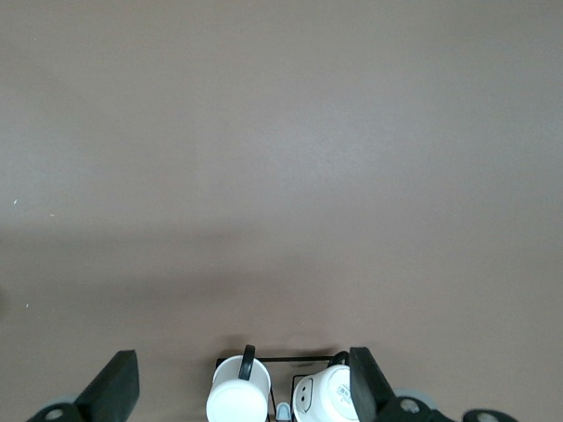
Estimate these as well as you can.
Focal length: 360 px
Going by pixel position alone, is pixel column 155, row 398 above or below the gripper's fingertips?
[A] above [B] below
B
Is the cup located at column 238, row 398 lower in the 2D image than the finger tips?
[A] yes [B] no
A
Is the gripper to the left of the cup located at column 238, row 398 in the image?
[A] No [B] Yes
A
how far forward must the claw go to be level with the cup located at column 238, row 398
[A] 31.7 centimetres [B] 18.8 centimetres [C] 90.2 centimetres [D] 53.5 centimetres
A
